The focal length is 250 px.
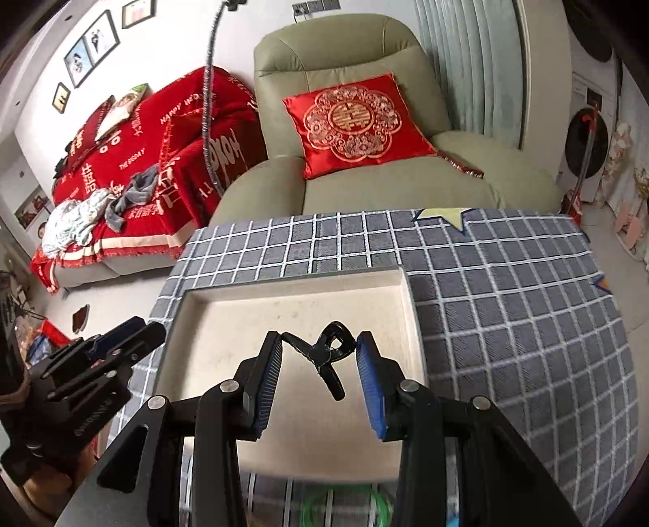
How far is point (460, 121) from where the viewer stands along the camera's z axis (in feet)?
2.643

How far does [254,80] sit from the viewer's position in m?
0.790

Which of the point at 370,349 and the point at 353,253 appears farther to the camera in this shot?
the point at 353,253

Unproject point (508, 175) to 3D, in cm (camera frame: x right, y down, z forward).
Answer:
(49.9, -26.5, 47.0)

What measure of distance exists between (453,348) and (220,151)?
102.6 cm

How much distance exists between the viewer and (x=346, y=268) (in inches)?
12.68

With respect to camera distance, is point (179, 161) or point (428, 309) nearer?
point (428, 309)

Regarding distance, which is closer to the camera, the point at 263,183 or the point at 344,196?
the point at 344,196

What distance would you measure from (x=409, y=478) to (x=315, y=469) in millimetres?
192

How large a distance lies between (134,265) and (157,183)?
67.5 centimetres

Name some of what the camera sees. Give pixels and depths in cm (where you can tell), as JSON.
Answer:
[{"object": "green bangle", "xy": [344, 506]}, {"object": "black hair clip", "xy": [328, 356], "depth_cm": 11.6}]

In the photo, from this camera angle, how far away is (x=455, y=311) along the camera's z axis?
24.7cm

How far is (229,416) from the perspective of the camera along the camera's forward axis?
2.44 inches

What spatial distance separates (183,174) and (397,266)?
75.2 cm

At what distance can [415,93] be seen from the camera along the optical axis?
0.710 meters

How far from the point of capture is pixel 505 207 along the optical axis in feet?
1.418

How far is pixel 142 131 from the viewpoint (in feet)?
3.542

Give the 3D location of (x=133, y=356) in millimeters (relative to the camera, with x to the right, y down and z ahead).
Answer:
(-123, 53, 127)
